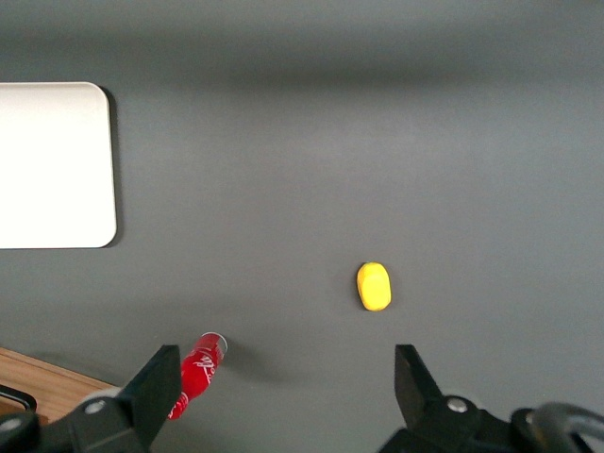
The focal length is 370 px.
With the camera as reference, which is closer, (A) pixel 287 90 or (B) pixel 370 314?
(A) pixel 287 90

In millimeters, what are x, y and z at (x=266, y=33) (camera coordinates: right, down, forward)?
(-63, -307, 573)

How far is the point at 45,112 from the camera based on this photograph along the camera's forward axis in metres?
0.584

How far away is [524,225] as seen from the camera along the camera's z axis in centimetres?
60.7

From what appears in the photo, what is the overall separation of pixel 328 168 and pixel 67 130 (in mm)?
430

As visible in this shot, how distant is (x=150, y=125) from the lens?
58.7 cm

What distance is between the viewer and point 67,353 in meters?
0.630

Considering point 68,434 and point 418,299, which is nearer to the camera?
point 68,434

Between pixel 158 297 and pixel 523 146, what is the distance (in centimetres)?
66.1

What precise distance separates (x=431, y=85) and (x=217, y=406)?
0.656m

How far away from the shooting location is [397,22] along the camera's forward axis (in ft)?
1.875

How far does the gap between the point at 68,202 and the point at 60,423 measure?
0.607 m

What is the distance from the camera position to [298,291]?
61.8 centimetres

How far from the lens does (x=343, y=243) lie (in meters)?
0.609

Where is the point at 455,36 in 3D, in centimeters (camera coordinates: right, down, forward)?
(23.7, -30.4, 57.4)

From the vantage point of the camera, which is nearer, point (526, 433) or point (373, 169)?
point (526, 433)

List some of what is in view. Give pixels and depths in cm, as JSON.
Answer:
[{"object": "coke bottle", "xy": [200, 371], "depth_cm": 51.7}, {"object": "tray", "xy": [57, 165], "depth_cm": 59.3}]

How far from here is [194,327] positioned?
62.5cm
